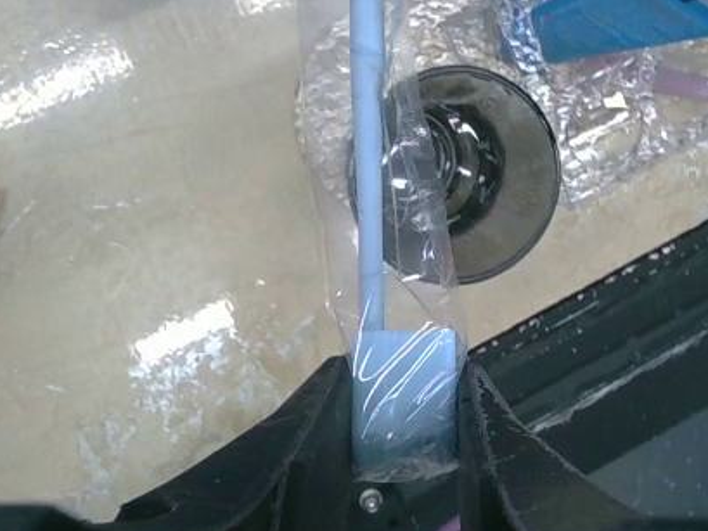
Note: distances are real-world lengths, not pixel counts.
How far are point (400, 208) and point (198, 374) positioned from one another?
25.2 cm

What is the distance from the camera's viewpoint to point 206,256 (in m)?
0.361

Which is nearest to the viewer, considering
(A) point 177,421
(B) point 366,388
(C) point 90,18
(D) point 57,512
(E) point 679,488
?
(D) point 57,512

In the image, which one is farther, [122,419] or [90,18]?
[122,419]

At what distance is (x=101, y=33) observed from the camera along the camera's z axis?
0.332 meters

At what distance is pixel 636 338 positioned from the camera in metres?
0.395

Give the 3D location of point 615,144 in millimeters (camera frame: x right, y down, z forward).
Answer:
(115, -54, 285)

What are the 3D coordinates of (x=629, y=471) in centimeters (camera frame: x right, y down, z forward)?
(17.5, 13.2, 41.2)

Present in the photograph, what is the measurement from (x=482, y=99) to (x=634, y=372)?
0.732ft

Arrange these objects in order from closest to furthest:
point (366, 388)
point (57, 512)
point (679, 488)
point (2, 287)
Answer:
point (57, 512) → point (366, 388) → point (2, 287) → point (679, 488)

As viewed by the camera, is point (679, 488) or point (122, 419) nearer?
point (122, 419)

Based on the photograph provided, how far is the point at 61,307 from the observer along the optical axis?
0.358 metres

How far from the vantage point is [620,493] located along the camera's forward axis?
0.414 metres

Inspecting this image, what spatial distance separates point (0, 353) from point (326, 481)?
313mm

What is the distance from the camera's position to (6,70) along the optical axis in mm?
332

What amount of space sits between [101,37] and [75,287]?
4.85 inches

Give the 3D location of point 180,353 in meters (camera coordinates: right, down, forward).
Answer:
(-0.090, 0.046, 0.371)

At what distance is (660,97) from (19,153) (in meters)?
0.299

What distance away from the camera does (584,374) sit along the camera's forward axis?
39.6 centimetres

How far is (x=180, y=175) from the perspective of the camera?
35.0 centimetres

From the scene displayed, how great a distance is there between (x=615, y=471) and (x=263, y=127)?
297 mm

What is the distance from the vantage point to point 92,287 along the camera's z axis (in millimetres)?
358

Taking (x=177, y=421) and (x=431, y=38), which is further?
(x=177, y=421)
